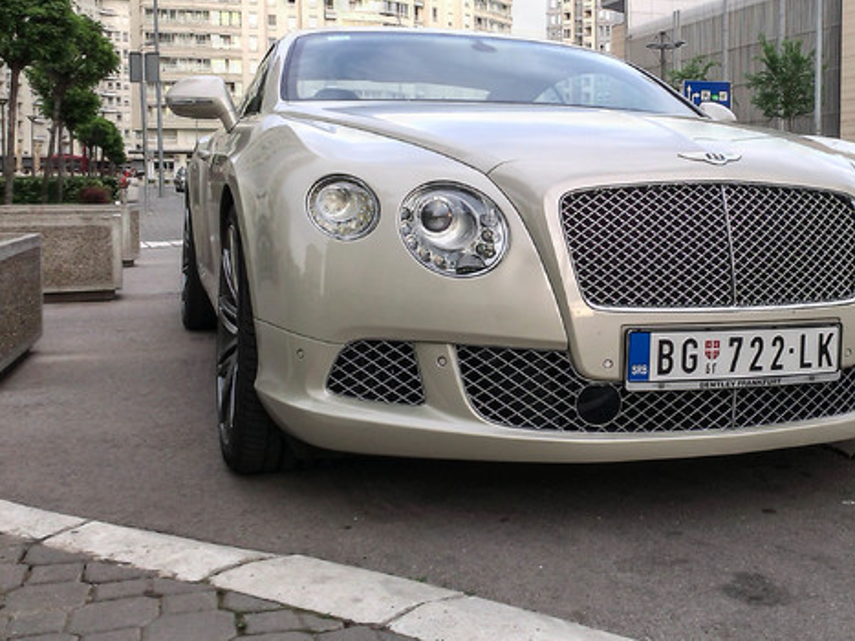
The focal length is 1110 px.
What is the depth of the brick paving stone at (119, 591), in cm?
230.9
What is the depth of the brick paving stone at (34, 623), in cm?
214.1
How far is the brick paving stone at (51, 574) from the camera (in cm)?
239.1
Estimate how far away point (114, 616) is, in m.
2.184
